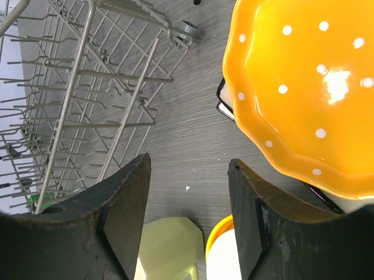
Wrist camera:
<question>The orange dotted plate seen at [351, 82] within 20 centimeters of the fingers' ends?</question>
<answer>yes</answer>
